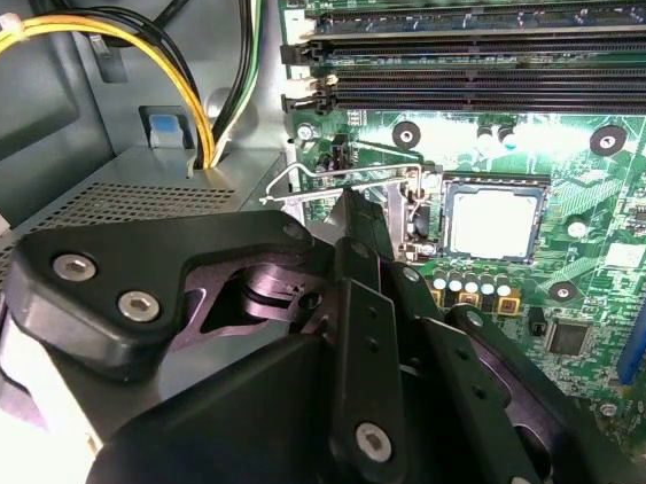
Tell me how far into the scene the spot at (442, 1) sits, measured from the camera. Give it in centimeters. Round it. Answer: Close to 16 centimeters.
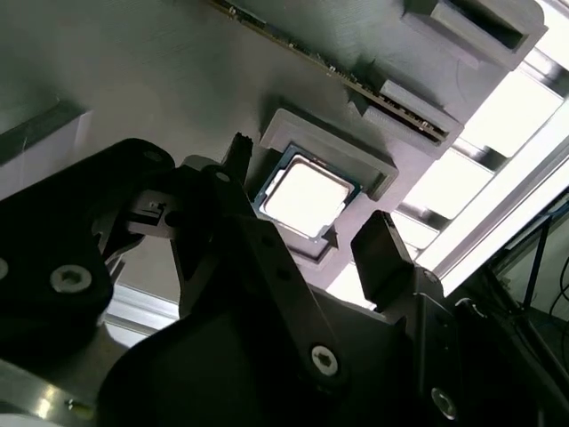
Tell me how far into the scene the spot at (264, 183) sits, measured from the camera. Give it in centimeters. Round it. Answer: Close to 16 centimeters.
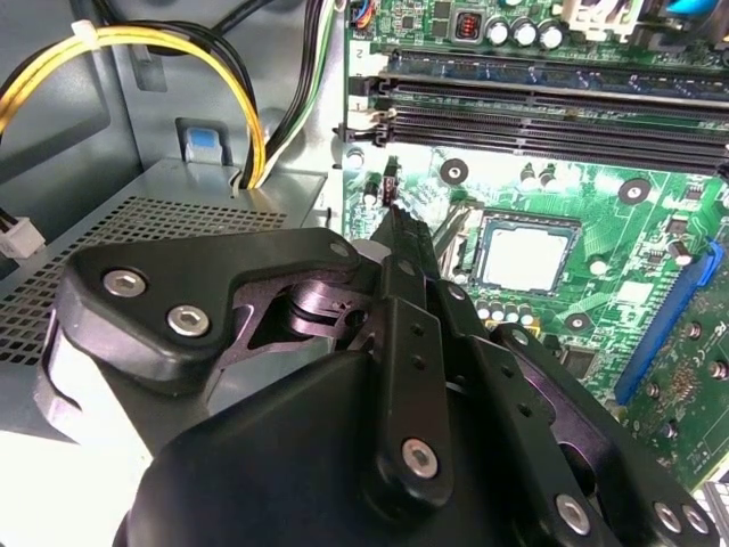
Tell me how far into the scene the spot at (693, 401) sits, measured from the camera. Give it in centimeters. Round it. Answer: Close to 19 centimeters.
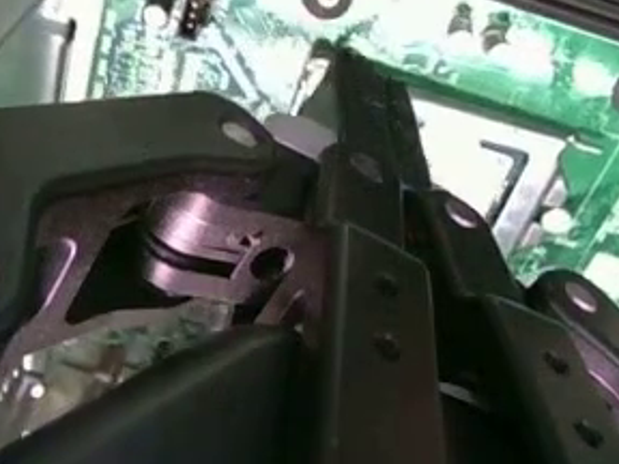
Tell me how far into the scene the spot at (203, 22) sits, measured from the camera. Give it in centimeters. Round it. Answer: Close to 19 centimeters.
